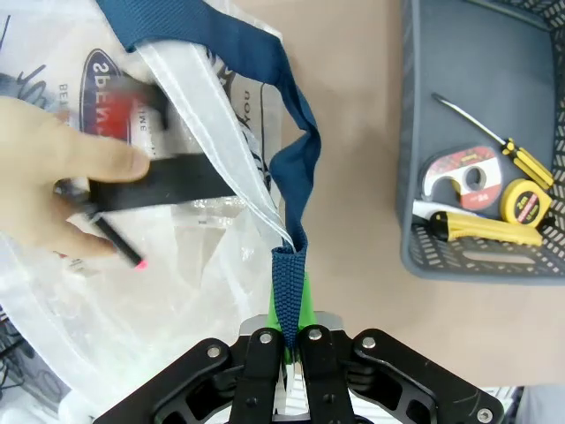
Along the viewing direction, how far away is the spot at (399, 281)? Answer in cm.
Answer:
36.5
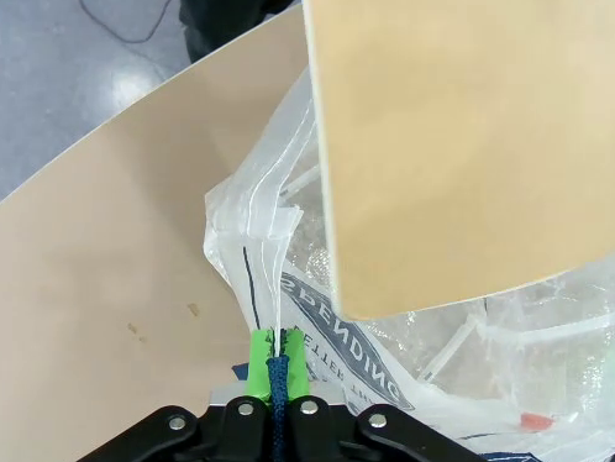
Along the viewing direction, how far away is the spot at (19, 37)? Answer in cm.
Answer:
113.9
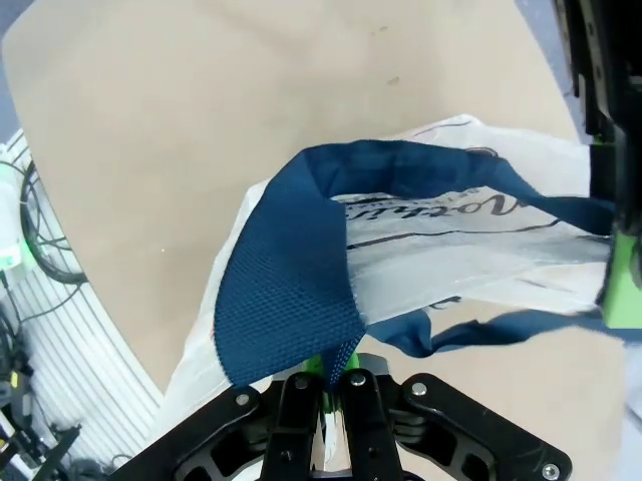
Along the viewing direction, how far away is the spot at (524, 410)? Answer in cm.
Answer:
43.9
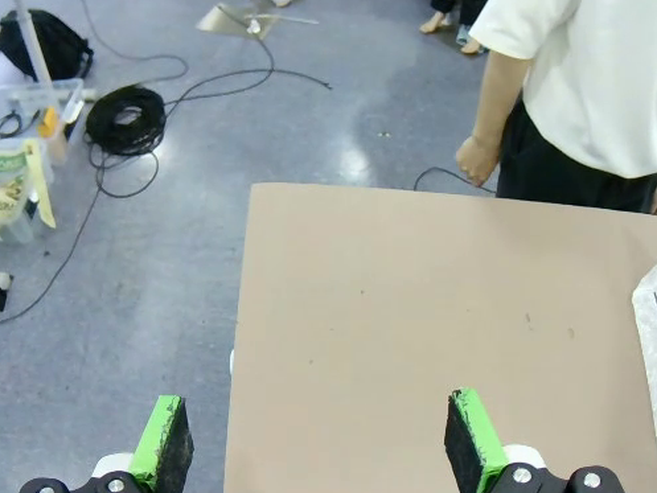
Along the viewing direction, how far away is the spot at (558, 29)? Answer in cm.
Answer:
58.1
